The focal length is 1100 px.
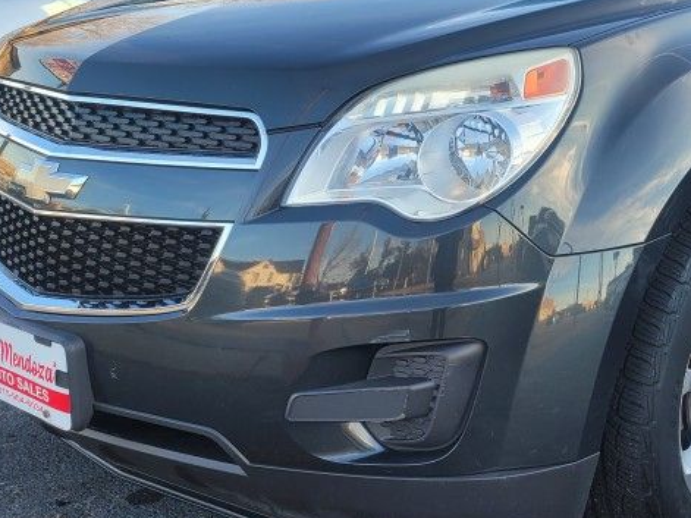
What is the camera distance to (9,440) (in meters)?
3.12

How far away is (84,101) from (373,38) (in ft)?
1.89

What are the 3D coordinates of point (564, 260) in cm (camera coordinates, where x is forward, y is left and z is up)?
(183, -37, 0)

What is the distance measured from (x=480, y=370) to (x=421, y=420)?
0.13 m

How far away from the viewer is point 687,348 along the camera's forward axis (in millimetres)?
2031

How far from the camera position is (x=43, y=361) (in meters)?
2.14

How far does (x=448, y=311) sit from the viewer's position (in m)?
1.80

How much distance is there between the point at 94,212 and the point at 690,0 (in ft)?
4.14

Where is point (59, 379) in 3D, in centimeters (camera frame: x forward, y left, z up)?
(210, 51, -22)

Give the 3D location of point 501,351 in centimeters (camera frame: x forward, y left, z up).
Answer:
(182, -26, -15)

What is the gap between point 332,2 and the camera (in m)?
2.34

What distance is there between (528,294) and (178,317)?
60 cm

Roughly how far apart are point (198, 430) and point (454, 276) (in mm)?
536

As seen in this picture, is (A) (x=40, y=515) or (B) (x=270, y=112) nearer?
(B) (x=270, y=112)

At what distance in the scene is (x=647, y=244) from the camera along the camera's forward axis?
192cm

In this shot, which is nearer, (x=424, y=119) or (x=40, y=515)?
(x=424, y=119)

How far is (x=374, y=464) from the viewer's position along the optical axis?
189 centimetres

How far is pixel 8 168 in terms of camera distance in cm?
235

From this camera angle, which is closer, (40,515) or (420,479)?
(420,479)

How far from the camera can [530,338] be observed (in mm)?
1830

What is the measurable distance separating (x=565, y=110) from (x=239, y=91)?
57 cm
